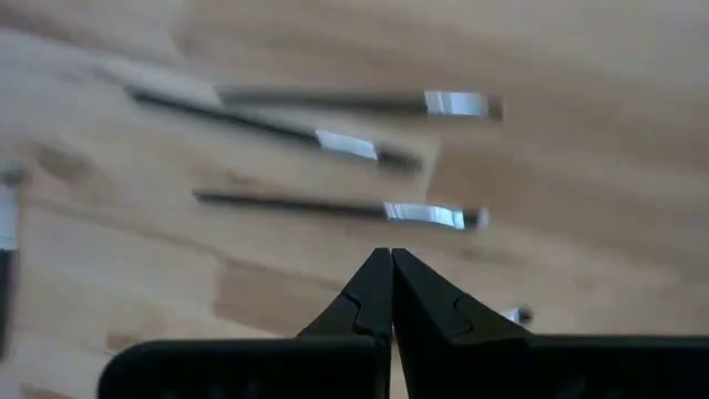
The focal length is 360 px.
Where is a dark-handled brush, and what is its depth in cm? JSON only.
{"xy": [461, 220], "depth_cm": 19.0}
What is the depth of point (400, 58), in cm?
17.6
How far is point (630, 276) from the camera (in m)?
0.188
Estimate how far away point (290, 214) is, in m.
0.197
